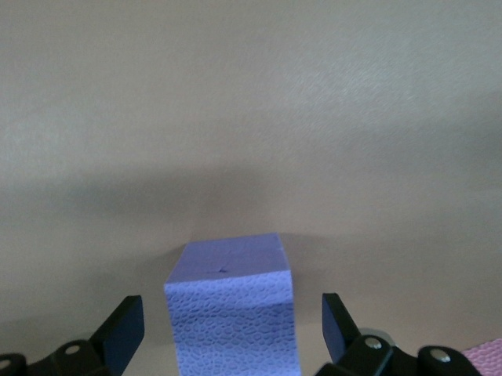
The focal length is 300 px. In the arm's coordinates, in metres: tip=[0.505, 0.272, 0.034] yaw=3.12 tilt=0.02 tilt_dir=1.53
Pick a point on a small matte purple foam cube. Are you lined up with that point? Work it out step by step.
Small matte purple foam cube: at (229, 289)
Spot straight below the gripper: (232, 299)
Error right in the image: about 0.000 m
Error up in the image: about 0.016 m
Image right, in the arm's axes = (cos(yaw), sin(yaw)) = (cos(3.12), sin(3.12)) = (-1.000, 0.022)
Image up, in the arm's axes = (-sin(yaw), cos(yaw)) = (-0.022, -1.000)
Move = error right * image right + error up * image up = 0.000 * (-1.000, 0.022) + 0.016 * (-0.022, -1.000) = (0.000, -0.016) m
New position = tip + move = (0.505, 0.272) + (0.000, -0.016) = (0.505, 0.256) m
Distance to move = sqrt(0.000^2 + (-0.016)^2) = 0.016 m
Lined up (within 0.02 m)? 0.016 < 0.02, so yes
